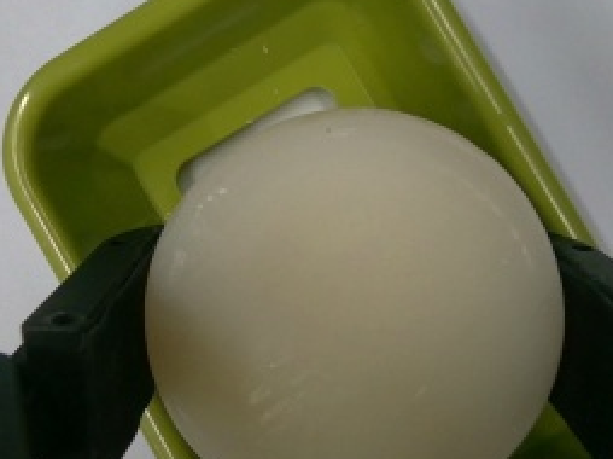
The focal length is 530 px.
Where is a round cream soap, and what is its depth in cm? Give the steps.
Pixel: (355, 298)
Edges: (148, 309), (561, 309)
Apparent size = 561 - 148 = 413 px
Real size ≈ 5.9 cm
Distance = focal length × real size / apparent size = 530 × 5.9 / 413 = 7.6 cm
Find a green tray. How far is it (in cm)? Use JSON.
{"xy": [317, 10], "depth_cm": 11.6}
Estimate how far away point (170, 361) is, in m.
0.076
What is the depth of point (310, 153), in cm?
7.4
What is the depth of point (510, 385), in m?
0.072
